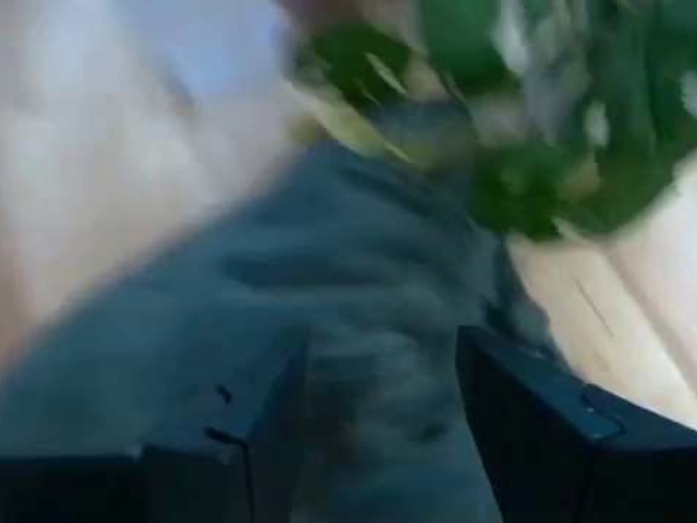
Along the optical axis, what's the offset from the point at <523, 173> to the point at <651, 366> in centimeters? Use a full sentence.
=> The offset in depth of the point at <651, 366> relative to the point at <523, 173> is 4.3 cm.
Estimate depth: the point at <413, 485>. Use centimeters. Use a full sentence.
=> The distance between the lens and the point at <413, 485> is 14.7 cm.
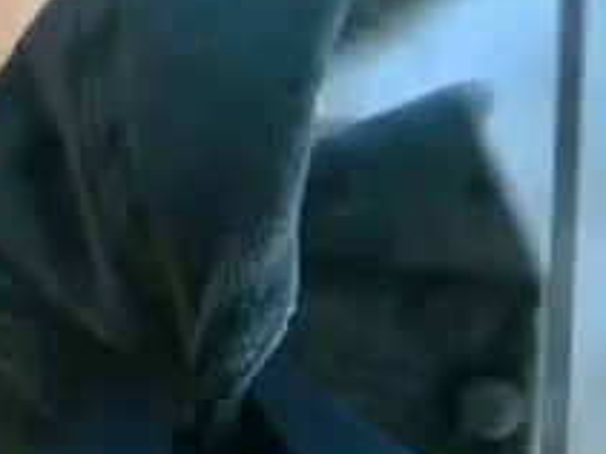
Along the optical axis, what's the offset from the point at <288, 426> to the point at <590, 170> in centimeters? Use a full sentence.
=> The offset in depth of the point at <590, 170> relative to the point at <288, 426> is 195.1 cm.
Estimate depth: the point at <593, 234>. Use centimeters. Use a full sentence.
=> The distance between the lens and the point at <593, 234> is 206.3 cm.
